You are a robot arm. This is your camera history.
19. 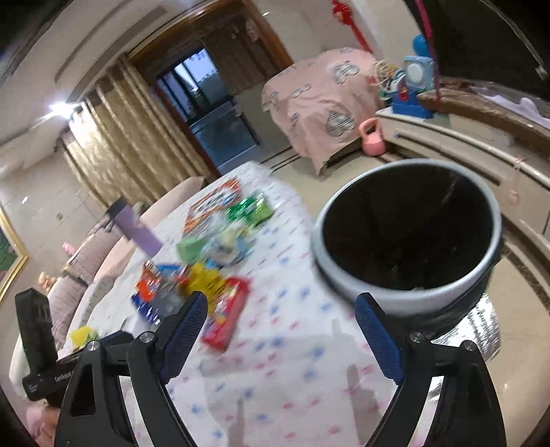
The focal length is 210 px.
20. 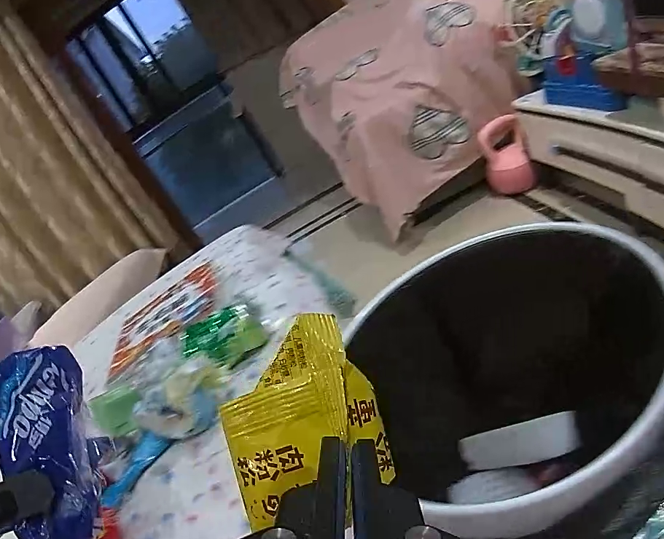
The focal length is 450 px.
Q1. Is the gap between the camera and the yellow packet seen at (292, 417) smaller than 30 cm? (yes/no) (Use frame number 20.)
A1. Yes.

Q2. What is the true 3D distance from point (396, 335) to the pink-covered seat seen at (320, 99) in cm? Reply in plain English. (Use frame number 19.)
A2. Around 155.7 cm.

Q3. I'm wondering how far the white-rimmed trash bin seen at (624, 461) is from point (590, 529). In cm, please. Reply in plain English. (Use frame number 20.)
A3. ~3.3 cm

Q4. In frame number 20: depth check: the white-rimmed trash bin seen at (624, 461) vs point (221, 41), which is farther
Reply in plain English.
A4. That would be point (221, 41).

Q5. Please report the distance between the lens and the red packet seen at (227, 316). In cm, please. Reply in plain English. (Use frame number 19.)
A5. Close to 21.3 cm.

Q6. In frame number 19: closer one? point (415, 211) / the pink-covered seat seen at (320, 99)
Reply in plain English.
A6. Point (415, 211) is the nearer one.

